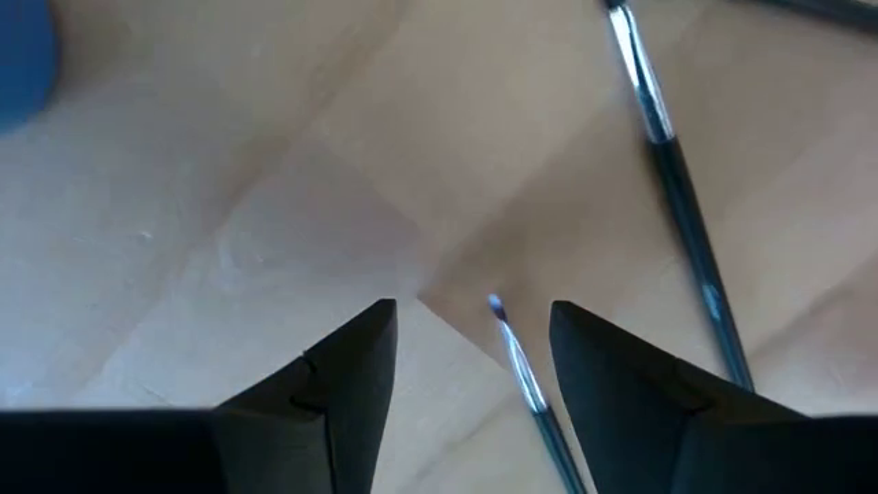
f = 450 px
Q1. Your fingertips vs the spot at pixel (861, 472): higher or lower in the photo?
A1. In the photo, the fingertips appear higher than the spot at pixel (861, 472).

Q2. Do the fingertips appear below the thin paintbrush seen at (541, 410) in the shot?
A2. No.

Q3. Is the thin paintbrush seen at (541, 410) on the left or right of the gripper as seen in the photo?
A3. The thin paintbrush seen at (541, 410)? right.

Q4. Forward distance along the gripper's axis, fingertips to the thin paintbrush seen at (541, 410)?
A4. Still 0.6 in.

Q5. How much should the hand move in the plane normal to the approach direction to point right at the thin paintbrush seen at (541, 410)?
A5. You'd move 0.9 in to the right and 1.6 in down.

